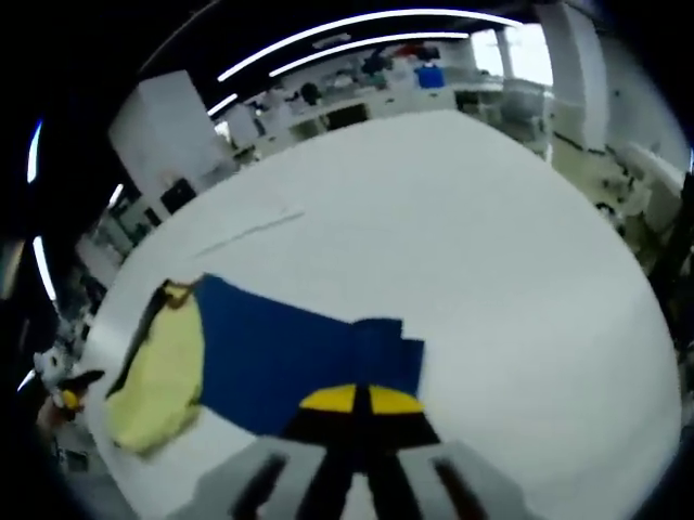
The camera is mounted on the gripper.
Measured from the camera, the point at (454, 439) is 112 mm away.
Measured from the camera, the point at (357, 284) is 221 mm away.
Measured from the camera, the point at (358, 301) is 207 mm away.
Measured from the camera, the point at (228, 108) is 3595 mm away.
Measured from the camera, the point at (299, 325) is 207 mm away.
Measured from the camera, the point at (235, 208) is 506 mm away.
